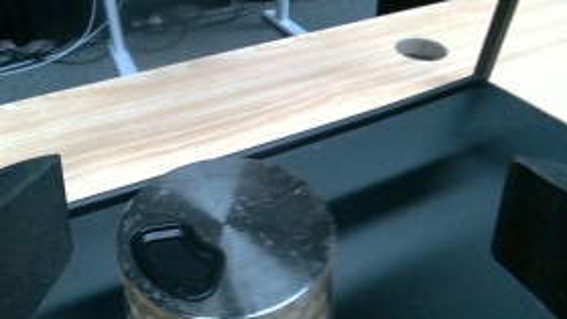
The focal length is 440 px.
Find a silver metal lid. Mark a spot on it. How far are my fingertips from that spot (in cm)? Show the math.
Where the fingertips would meet: pixel (275, 172), depth ≈ 11.2 cm
Silver metal lid: pixel (228, 242), depth ≈ 9.3 cm
Ahead = object depth − fingertip depth = 9.3 − 11.2 = -1.9 cm
Right of the fingertips ≈ -1.2 cm
Down from the fingertips ≈ 1.4 cm
Straight-line distance = √(ahead² + right² + down²) = √((-1.9)² + (-1.2)² + 1.4²) = 2.6 cm
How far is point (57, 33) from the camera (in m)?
1.973
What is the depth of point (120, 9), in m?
2.112
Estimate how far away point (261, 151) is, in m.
0.252
